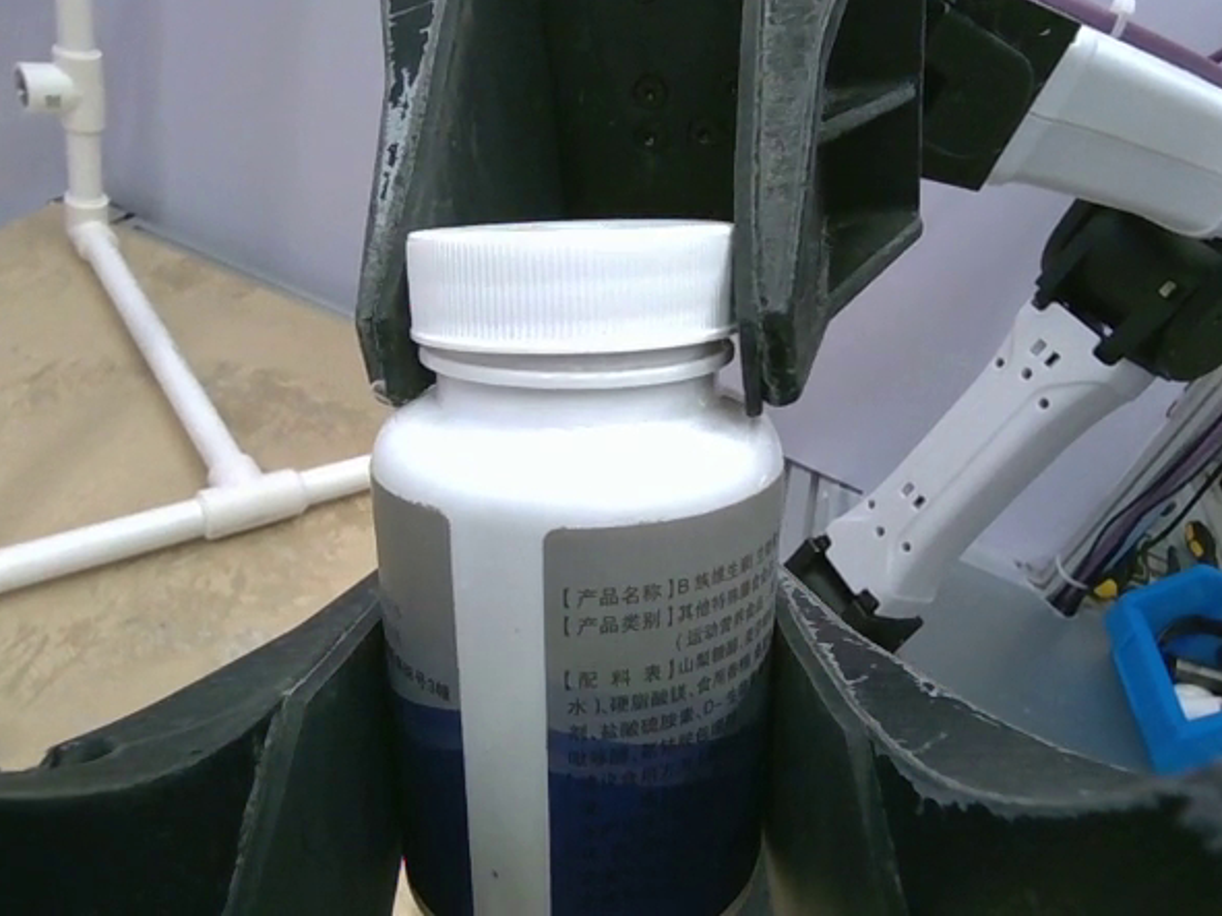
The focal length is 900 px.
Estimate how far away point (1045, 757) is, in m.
0.071
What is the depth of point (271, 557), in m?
0.604
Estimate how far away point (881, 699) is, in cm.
8.7
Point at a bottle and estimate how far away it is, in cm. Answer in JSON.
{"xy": [575, 476], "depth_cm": 9.0}
